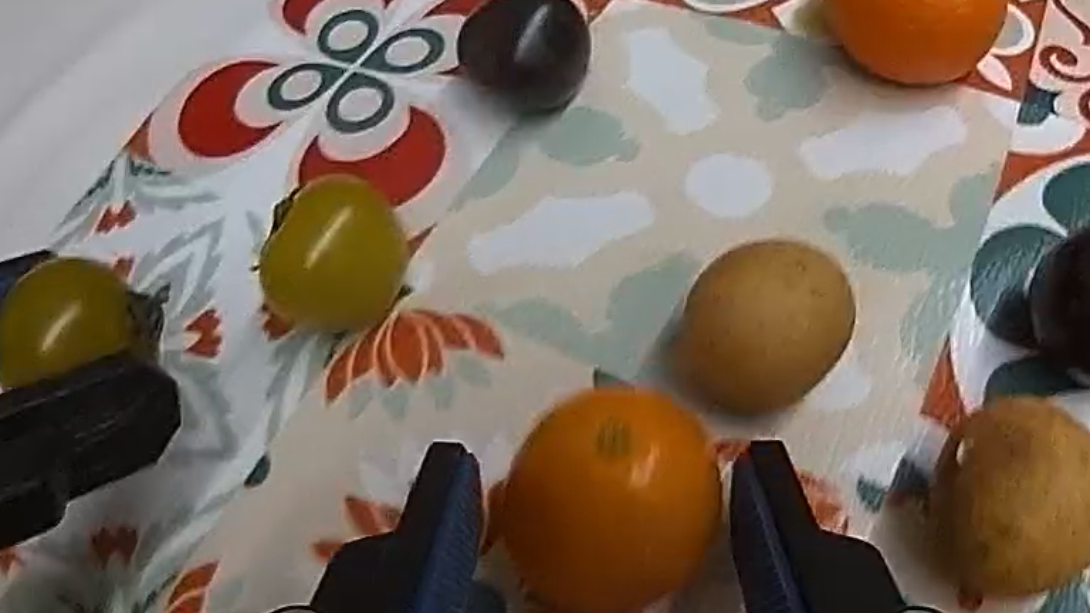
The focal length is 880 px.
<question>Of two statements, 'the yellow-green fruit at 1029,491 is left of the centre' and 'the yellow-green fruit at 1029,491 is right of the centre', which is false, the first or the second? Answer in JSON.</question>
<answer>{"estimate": "the first"}</answer>
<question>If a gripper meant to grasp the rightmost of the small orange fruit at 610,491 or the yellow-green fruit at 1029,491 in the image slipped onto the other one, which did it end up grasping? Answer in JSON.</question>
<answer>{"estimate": "the small orange fruit"}</answer>
